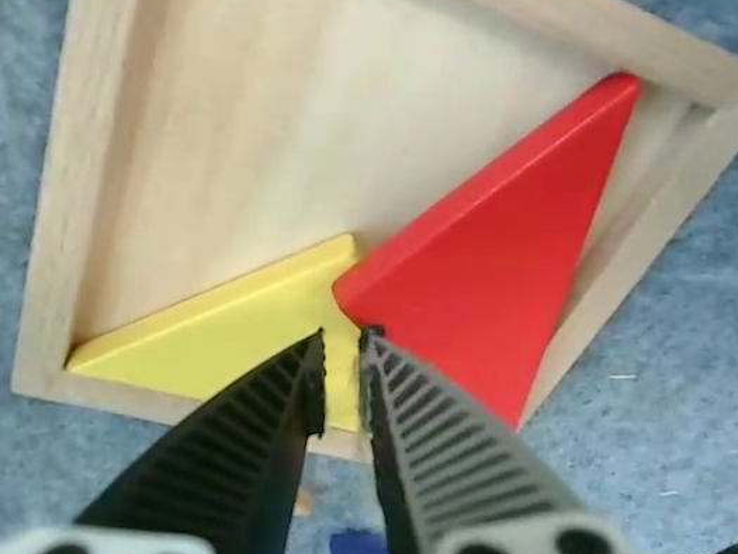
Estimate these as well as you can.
Operator: distance camera the tray located at (290, 103)
Robot: Somewhere near 11.7 cm.
Operator: Distance of the spot at pixel (697, 310) from the lens?
Robot: 15.7 cm or so.
Operator: Looking at this photo, is the spot at pixel (637, 175) or the spot at pixel (231, 402) farther from where the picture was taken?
Robot: The spot at pixel (637, 175) is the farther one.
Operator: What's the distance to the spot at pixel (657, 160) from the camera position?
Robot: Close to 12.9 cm.
Operator: How far into the scene is the spot at pixel (477, 184), counting from the camera?
Robot: Looks like 12.3 cm.
Operator: the camera and the spot at pixel (477, 191) more than 20 cm apart? Yes or no?
Robot: No.
Operator: From where this photo was taken, how far away is the spot at pixel (373, 45)?
Robot: The camera is 11.2 cm from the spot at pixel (373, 45).
